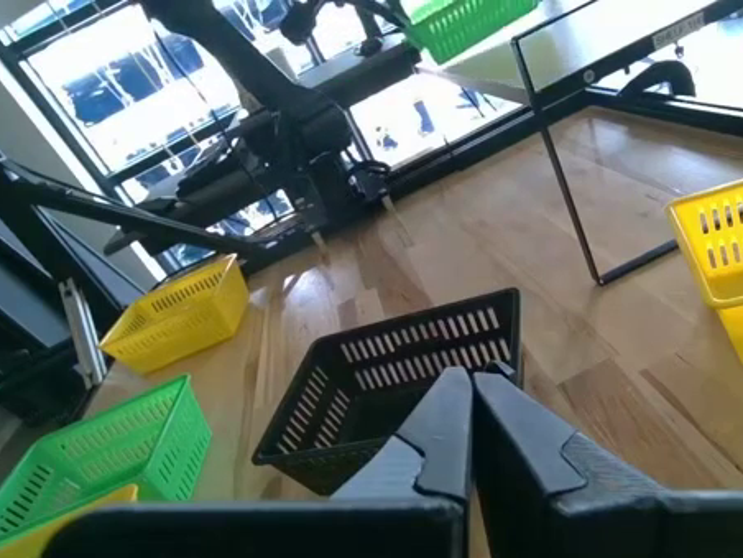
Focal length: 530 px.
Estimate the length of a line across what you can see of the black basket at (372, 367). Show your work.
Physical size ~ 17.6 cm
Edge pixels: (254, 458), (518, 300)
Size in the image = sqrt((518 - 254)**2 + (458 - 300)**2) = 308 px
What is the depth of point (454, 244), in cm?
55.5
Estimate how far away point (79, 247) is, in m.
0.725
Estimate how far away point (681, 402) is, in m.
0.273
